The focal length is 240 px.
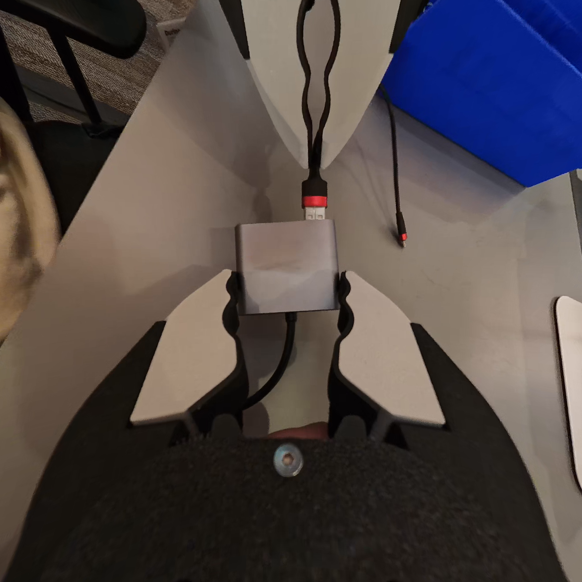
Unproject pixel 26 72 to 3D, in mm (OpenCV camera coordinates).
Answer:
(-890, -733, 821)

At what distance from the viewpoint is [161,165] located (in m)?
0.169

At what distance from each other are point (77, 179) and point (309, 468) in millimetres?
355

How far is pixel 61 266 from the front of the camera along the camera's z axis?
0.137 meters

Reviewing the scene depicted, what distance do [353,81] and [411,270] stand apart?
0.171 m

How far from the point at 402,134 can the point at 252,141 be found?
0.181 meters

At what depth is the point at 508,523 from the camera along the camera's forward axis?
4.5 centimetres

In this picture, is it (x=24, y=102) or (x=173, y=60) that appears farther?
(x=24, y=102)

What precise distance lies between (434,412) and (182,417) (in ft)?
0.208

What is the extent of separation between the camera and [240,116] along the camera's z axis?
201 mm

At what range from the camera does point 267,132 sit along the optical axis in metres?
0.208

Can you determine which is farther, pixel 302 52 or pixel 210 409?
pixel 302 52

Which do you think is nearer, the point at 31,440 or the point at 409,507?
the point at 409,507

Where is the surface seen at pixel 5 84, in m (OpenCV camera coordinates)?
(-0.347, -0.251, 0.296)

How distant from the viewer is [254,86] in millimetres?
213

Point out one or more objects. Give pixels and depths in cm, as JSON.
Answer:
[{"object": "grey table", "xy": [157, 195], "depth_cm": 16.4}, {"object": "black chair", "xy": [78, 35], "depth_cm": 21.1}, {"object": "hub", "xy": [286, 267], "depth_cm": 13.6}, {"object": "plug", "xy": [315, 203], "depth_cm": 14.2}]

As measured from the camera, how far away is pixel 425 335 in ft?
0.279

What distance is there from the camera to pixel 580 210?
0.399 meters
